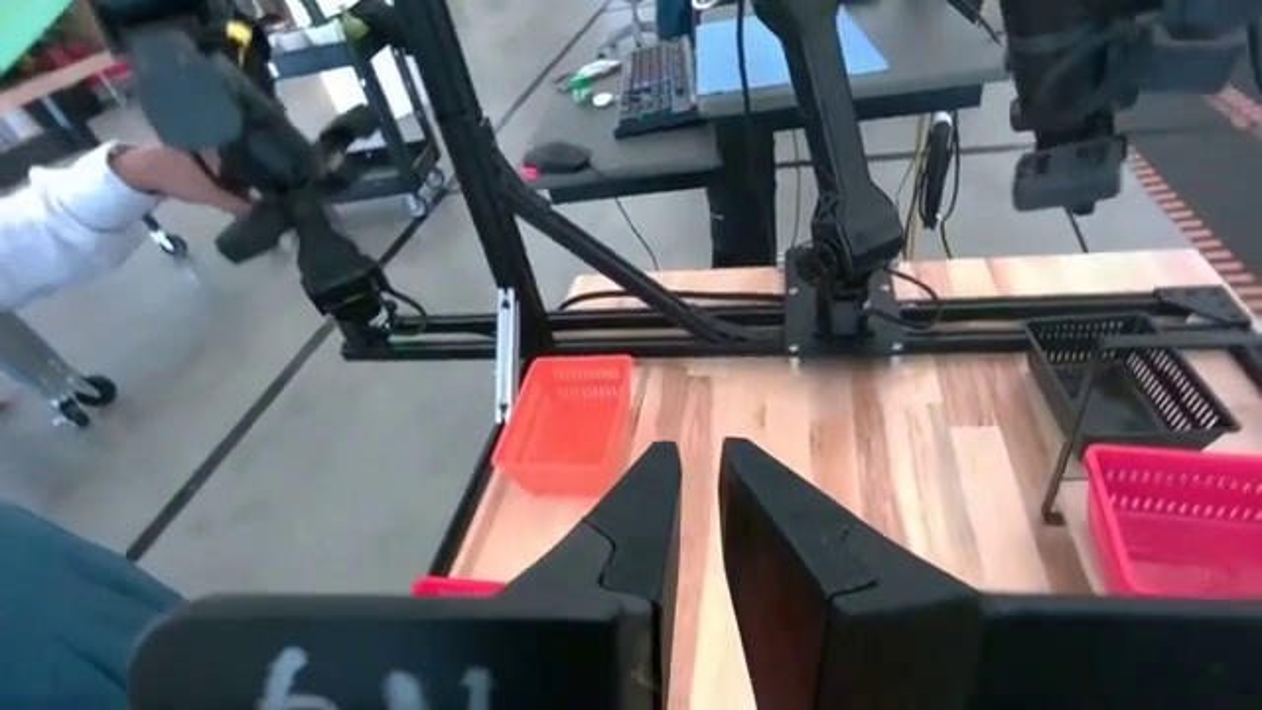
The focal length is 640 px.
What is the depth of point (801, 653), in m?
0.069
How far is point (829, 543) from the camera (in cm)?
6.8
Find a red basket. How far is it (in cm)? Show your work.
Position in the image: (562, 442)
Edge pixels: (510, 420), (628, 427)
Span in pixels = sqrt((628 - 510)^2 + (427 - 420)^2) = 118 px
Physical span: about 12.6 cm
Depth = focal length * physical span / span in pixels = 640 * 12.6 / 118 = 68.3 cm
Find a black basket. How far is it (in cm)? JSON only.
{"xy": [1154, 407], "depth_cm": 58.7}
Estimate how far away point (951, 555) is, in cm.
51.8
